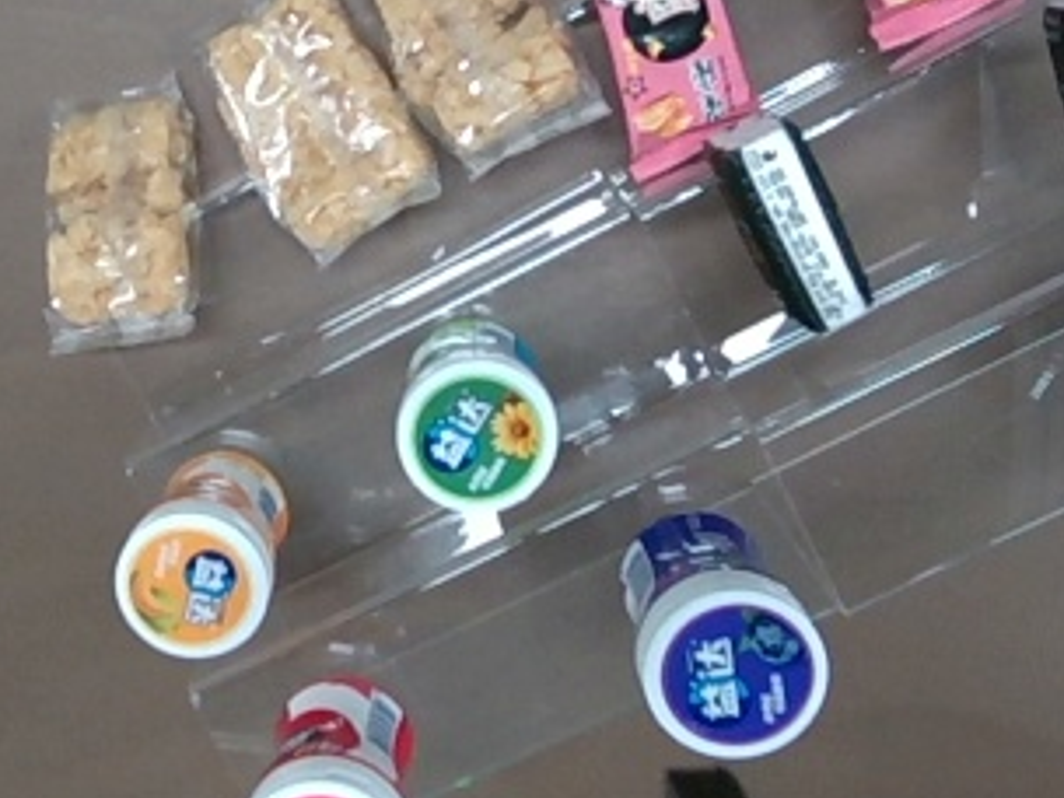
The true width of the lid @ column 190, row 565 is 5.4 centimeters.
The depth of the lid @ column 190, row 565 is 47.3 centimeters.
